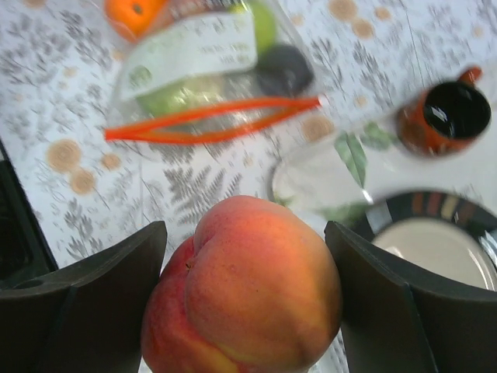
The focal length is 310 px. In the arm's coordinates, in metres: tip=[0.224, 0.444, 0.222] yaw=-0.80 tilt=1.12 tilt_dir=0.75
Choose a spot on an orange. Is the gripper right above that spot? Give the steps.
Orange: at (132, 17)
Where the gripper would land: (245, 229)
Gap right in the picture: about -0.118 m
Gap up in the picture: about 0.237 m
Picture right, in the arm's axes = (cos(yaw), sin(yaw)) = (cos(-0.80), sin(-0.80)) = (0.697, -0.717)
Picture up, in the arm's axes = (-sin(yaw), cos(yaw)) = (0.717, 0.697)
Move = gap right * picture right + gap up * picture up = -0.118 * (0.697, -0.717) + 0.237 * (0.717, 0.697) = (0.088, 0.250) m
New position = tip + move = (0.224, 0.444) + (0.088, 0.250) = (0.312, 0.694) m
Length of the move = sqrt(0.088^2 + 0.250^2) = 0.265 m
Lined up (within 0.02 m)? 0.265 >= 0.02, so no
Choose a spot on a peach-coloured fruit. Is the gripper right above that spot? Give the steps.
Peach-coloured fruit: at (245, 301)
Where the gripper would land: (245, 229)
Gap right in the picture: about -0.001 m
Gap up in the picture: about -0.028 m
Picture right, in the arm's axes = (cos(yaw), sin(yaw)) = (cos(-0.80), sin(-0.80)) = (0.697, -0.717)
Picture up, in the arm's axes = (-sin(yaw), cos(yaw)) = (0.717, 0.697)
Move = gap right * picture right + gap up * picture up = -0.001 * (0.697, -0.717) + (-0.028) * (0.717, 0.697) = (-0.021, -0.019) m
New position = tip + move = (0.224, 0.444) + (-0.021, -0.019) = (0.203, 0.425) m
Length of the move = sqrt((-0.021)^2 + (-0.019)^2) = 0.028 m
Lined up (within 0.02 m)? 0.028 >= 0.02, so no
